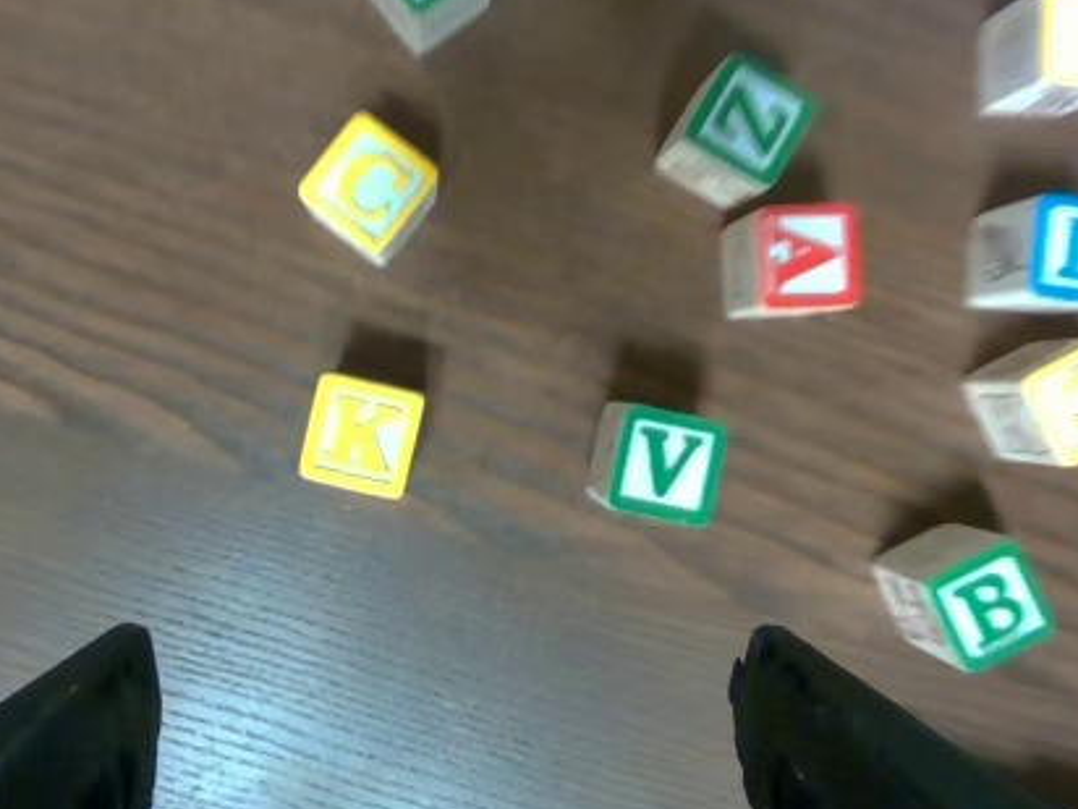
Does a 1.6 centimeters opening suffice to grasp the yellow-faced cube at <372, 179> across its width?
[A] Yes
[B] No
B
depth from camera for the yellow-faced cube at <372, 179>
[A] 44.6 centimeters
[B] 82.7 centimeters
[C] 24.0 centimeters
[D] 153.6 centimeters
C
